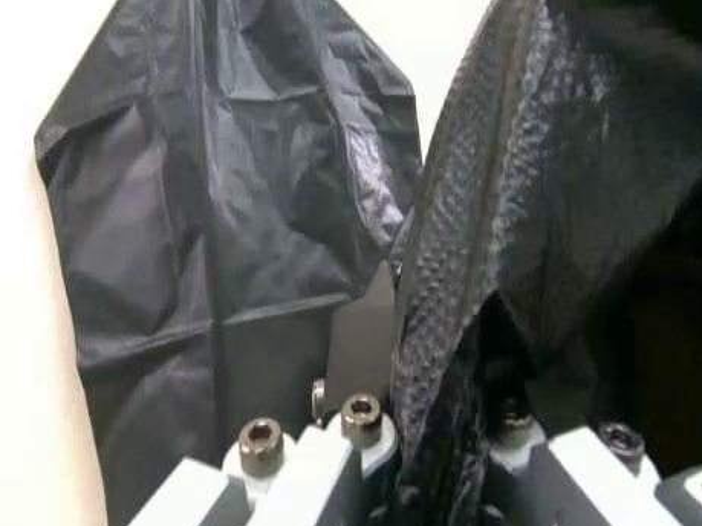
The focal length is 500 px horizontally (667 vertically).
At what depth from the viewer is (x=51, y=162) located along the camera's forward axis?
0.31 meters

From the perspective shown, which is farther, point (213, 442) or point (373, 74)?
point (373, 74)

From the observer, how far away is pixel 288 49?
0.37m

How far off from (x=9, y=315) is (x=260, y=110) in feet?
0.59

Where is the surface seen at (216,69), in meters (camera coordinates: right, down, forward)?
(-0.089, -0.096, 0.338)

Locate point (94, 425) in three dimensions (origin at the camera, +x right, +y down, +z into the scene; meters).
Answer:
(-0.160, 0.077, 0.309)

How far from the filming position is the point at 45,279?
302mm

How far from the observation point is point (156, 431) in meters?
0.30

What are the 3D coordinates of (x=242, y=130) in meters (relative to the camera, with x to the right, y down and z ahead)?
(-0.072, -0.066, 0.340)

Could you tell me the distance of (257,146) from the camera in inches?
13.48

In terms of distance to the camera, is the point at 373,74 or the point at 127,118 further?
the point at 373,74

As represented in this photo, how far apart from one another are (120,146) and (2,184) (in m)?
0.07

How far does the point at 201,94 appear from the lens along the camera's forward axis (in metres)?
0.32

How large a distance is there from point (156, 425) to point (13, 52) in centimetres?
19.0

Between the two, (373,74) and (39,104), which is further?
(373,74)

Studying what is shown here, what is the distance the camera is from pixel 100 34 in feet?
1.06

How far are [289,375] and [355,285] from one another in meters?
0.07

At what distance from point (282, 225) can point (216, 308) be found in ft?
0.21

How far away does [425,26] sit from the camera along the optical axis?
42.5 centimetres

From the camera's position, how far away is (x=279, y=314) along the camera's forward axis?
32.1 centimetres

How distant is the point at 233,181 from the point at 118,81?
0.08m
